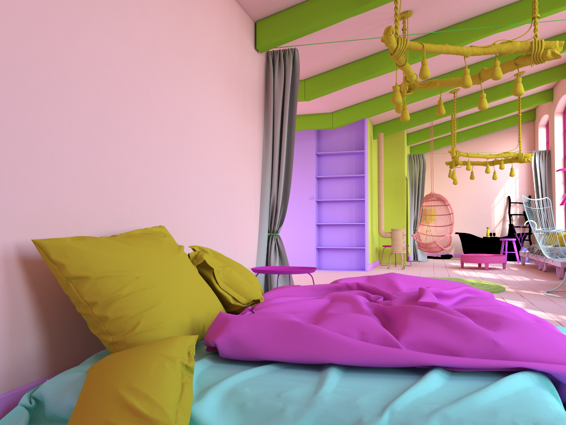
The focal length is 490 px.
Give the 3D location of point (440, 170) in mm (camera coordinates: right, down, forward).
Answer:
(4606, -1399, 14306)

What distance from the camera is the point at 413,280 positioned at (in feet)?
10.8

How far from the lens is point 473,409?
160 centimetres

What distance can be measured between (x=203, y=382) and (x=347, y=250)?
26.5 feet

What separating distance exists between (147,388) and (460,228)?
539 inches

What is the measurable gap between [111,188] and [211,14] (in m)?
2.03

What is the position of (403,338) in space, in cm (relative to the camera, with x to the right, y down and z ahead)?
(49, 49, 201)

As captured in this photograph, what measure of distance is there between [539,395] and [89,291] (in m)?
1.78

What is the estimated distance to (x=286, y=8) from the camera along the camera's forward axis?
493cm

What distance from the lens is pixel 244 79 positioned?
4.77 m

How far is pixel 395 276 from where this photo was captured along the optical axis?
3279 mm

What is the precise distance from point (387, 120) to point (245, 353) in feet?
30.4

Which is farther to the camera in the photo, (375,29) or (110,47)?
(375,29)

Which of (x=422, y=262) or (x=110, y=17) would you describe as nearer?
(x=110, y=17)

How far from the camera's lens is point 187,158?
363 centimetres

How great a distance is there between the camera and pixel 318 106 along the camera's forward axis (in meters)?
8.47

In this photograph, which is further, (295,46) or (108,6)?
(295,46)

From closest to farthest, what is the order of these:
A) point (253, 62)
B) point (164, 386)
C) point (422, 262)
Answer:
point (164, 386)
point (253, 62)
point (422, 262)

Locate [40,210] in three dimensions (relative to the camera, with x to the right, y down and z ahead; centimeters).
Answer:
(-112, -4, 226)

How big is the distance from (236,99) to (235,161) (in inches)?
23.0

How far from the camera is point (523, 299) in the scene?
5.60 m

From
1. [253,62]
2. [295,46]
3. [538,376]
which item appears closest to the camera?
[538,376]

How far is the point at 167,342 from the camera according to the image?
1.90 m
